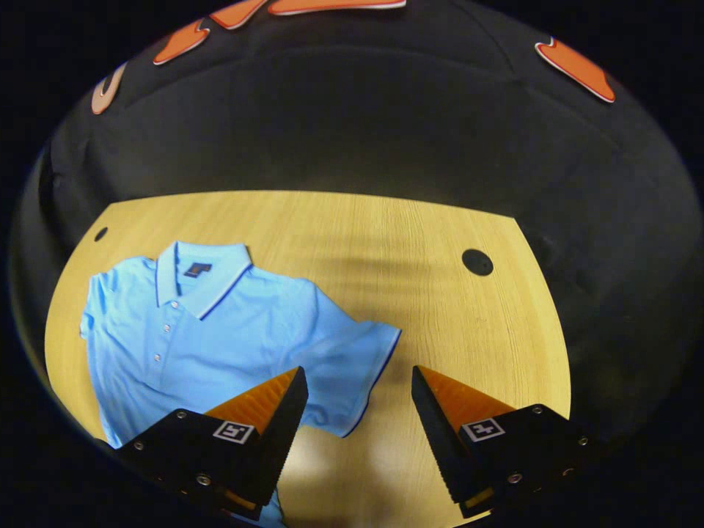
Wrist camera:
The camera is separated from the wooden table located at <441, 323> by 24.1cm.
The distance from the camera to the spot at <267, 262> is 28.9cm.
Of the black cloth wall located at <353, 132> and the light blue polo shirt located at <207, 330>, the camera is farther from the black cloth wall.
